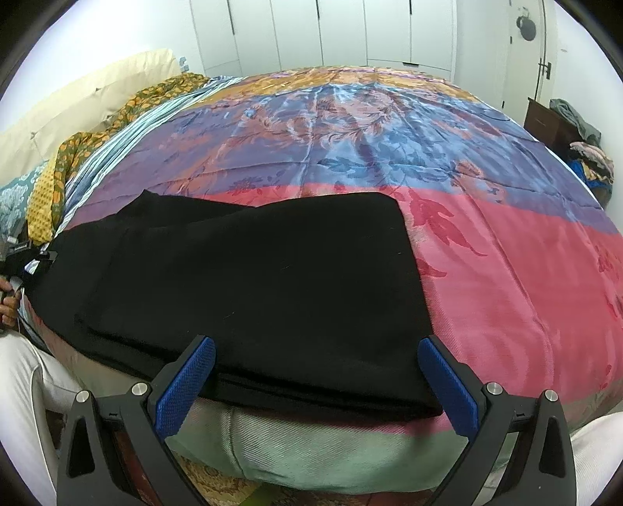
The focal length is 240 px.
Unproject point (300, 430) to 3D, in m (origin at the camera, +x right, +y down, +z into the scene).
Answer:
(-0.007, 0.084, 0.103)

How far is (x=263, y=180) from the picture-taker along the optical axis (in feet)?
0.961

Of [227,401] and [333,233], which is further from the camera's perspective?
[333,233]

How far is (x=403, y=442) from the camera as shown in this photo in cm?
9.3

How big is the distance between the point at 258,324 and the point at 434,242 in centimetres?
15.8

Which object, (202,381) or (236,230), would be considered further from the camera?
(236,230)

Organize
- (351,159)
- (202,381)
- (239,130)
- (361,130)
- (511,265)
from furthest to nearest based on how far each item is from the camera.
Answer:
1. (239,130)
2. (361,130)
3. (351,159)
4. (511,265)
5. (202,381)

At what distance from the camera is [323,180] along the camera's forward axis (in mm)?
273

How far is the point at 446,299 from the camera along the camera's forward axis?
0.492ft

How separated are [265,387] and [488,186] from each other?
1.087 feet

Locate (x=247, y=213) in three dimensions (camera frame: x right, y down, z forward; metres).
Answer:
(-0.057, -0.045, 0.191)

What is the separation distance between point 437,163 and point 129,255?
0.393 m

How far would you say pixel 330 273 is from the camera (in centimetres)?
14.9

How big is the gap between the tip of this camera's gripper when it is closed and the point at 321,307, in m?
0.016

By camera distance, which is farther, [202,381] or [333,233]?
[333,233]

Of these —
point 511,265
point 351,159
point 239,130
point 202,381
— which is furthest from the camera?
point 239,130

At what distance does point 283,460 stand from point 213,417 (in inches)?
1.82

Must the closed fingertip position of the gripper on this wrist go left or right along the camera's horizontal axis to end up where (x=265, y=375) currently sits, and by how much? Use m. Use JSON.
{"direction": "left", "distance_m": 0.026}

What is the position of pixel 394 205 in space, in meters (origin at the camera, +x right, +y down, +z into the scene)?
(0.063, -0.049, 0.179)

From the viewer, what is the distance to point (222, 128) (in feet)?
1.528

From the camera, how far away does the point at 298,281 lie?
0.490 feet

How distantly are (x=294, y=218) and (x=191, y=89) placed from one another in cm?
144.6

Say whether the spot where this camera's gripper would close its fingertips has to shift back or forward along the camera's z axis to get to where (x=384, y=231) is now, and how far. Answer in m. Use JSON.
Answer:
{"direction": "forward", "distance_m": 0.035}

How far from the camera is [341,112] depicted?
1.392 ft

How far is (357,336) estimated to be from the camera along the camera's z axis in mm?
123

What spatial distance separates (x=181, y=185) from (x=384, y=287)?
35.3 centimetres

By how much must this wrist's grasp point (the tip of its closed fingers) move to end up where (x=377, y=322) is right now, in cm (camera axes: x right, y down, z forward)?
(3.3, -0.6, -0.3)
